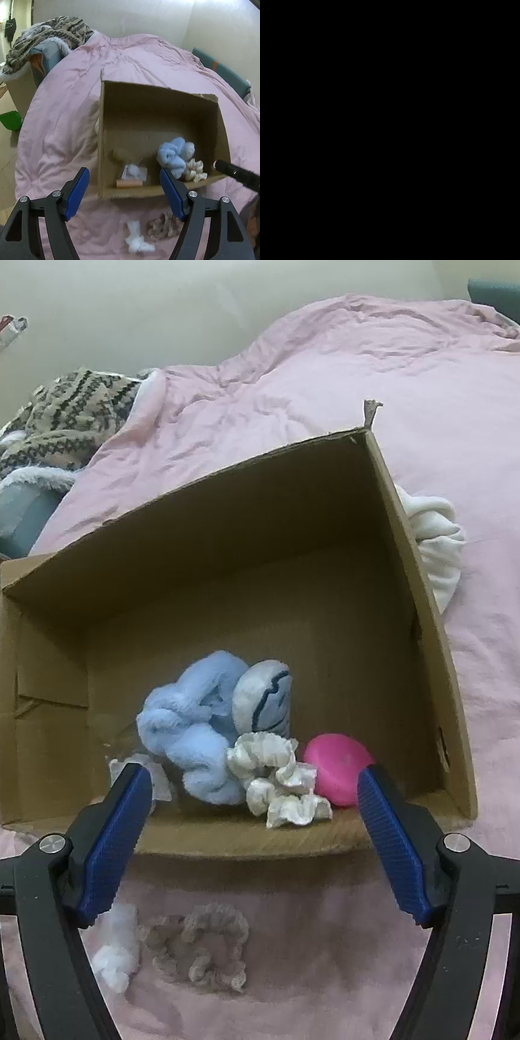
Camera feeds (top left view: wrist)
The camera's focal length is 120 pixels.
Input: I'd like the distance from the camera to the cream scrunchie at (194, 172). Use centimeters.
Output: 22.0 centimeters.
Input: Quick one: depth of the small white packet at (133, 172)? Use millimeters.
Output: 241 millimeters.
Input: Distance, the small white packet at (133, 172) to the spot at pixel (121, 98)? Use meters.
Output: 0.152 meters.
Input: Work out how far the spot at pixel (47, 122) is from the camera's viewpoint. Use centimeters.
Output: 27.6 centimeters.
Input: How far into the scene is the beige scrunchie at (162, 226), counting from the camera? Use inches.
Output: 7.0 inches.
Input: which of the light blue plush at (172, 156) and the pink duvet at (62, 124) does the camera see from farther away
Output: The pink duvet.
